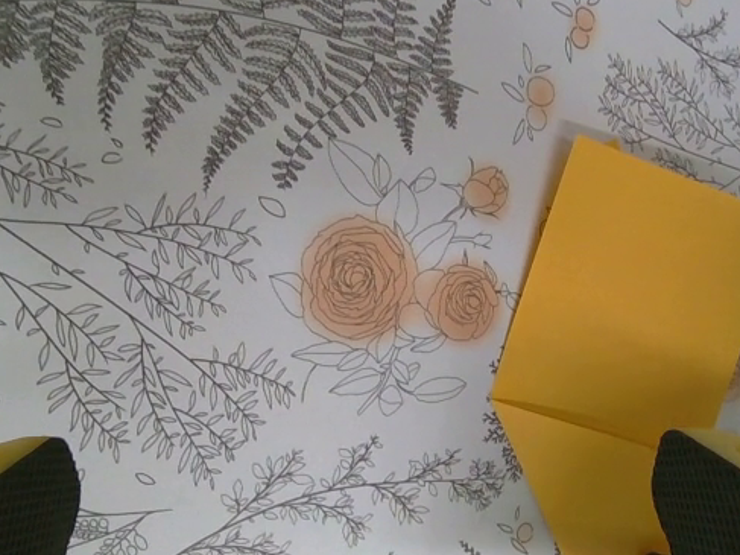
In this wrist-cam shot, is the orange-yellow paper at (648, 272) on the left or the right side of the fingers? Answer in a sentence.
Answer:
Pretty sure it's right.
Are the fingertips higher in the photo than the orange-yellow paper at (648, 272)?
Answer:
No.
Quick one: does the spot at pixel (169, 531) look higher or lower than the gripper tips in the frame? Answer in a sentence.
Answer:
The spot at pixel (169, 531) is lower in the frame.
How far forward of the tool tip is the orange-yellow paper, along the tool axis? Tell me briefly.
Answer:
4.9 inches forward.
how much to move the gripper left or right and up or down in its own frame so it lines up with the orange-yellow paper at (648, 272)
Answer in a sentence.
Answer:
Move the gripper 4.3 inches right and 1.4 inches down.
